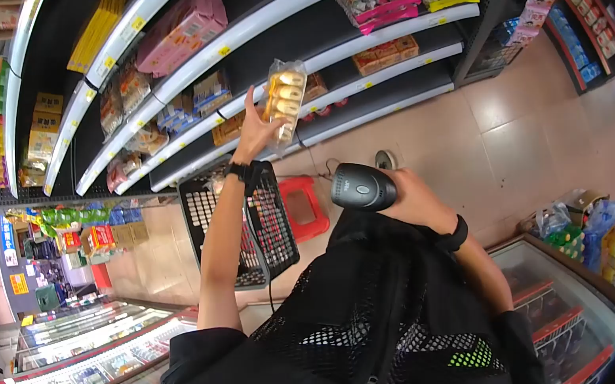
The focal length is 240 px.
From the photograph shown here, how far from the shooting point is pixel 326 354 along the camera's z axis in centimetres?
19.8

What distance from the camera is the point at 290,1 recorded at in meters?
0.356

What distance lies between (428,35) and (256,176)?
767mm

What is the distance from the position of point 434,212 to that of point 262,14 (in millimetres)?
459

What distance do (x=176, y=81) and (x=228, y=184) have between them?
29.9 centimetres

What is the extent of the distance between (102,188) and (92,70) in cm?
109.6

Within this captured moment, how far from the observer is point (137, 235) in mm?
2155

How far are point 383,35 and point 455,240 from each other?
530 mm

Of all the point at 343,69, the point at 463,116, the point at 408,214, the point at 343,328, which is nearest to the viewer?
the point at 343,328

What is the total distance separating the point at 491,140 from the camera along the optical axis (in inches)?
44.59

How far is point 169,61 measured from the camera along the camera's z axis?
0.410 metres

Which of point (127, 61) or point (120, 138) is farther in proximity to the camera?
point (120, 138)

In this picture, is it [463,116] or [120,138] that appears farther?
[463,116]

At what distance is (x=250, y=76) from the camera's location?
0.674 m

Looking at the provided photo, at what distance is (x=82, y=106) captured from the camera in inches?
14.52

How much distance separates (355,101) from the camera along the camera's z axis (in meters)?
1.203

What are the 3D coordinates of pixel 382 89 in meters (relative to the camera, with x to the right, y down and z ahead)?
(0.396, -0.527, 1.145)

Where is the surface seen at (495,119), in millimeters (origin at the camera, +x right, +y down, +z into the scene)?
(1156, -419, 1108)

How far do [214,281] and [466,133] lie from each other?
4.813ft

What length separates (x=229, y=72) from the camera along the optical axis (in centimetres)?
66.0

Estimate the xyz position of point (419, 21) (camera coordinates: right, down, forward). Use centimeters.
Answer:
(32.1, -45.9, 49.6)

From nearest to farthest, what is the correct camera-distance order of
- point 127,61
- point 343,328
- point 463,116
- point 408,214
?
point 343,328 → point 408,214 → point 127,61 → point 463,116
